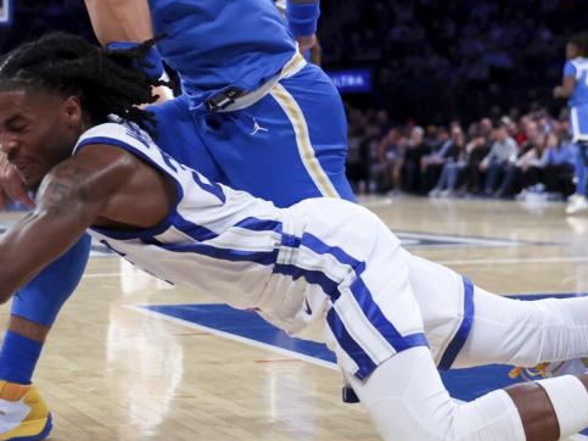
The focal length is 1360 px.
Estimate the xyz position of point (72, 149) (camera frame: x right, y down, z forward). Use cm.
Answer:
(-55, -18, 335)

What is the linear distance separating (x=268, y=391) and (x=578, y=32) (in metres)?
23.9

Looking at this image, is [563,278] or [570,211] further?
[570,211]

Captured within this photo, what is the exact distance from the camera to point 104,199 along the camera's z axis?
3.15 meters

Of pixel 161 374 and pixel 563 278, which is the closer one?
pixel 161 374

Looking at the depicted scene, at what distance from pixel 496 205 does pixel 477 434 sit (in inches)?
650

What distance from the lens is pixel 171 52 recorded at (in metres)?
3.99

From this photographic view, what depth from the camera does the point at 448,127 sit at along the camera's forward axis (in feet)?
90.2

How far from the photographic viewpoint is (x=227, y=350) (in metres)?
5.71

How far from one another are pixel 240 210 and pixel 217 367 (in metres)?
1.93

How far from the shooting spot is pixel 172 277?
11.8ft

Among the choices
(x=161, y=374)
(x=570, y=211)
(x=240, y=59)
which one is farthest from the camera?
(x=570, y=211)

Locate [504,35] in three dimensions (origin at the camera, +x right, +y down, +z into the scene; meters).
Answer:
(4.53, -3.97, 29.15)

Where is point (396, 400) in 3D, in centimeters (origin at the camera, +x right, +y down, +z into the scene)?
(25, 44, 337)

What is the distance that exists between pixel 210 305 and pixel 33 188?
3.90 meters

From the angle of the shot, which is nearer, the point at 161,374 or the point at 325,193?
the point at 325,193

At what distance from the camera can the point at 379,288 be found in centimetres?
343

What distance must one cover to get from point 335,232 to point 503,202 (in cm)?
1743

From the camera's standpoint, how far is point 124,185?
3200 millimetres

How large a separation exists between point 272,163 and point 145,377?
1.49m

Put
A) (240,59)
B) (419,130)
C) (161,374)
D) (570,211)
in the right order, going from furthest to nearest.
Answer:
(419,130) → (570,211) → (161,374) → (240,59)

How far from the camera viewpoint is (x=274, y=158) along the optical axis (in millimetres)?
3904

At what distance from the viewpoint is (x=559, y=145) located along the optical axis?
21101mm
